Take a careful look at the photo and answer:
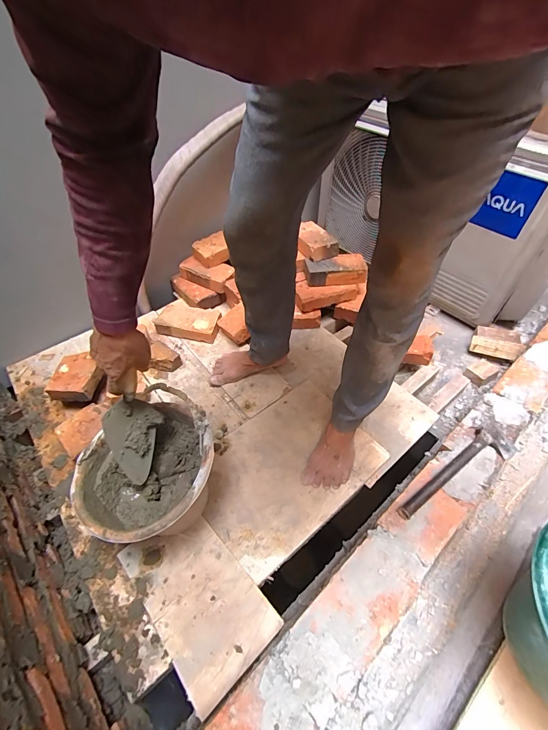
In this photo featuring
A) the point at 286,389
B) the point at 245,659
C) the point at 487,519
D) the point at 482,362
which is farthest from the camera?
the point at 482,362

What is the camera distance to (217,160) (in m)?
0.99

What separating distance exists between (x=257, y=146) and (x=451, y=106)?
257 millimetres

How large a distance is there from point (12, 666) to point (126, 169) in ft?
1.84

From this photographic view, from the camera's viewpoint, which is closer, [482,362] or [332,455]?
[332,455]

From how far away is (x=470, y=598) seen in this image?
557 millimetres

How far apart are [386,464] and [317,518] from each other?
207 mm

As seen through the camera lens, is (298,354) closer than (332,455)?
No

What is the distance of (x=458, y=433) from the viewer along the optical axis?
68.2 centimetres

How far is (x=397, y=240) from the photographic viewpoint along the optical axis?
465 mm

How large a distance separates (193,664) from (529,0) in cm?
82.0

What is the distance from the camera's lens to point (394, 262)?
480 mm

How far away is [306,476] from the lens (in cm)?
73.7

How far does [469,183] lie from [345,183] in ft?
3.00

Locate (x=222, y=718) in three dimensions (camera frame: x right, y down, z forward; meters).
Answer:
(-0.064, 0.439, 0.410)

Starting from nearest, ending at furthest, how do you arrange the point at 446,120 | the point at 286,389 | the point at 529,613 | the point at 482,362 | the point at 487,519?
the point at 446,120 < the point at 529,613 < the point at 487,519 < the point at 286,389 < the point at 482,362

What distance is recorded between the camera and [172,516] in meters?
0.52

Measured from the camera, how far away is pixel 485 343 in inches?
41.30

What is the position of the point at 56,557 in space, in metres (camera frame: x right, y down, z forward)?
(-0.428, 0.378, 0.649)

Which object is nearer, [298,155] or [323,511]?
[298,155]

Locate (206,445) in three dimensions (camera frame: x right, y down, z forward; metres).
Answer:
(-0.123, 0.146, 0.599)

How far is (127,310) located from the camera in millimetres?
459

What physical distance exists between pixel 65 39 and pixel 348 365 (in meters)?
0.59
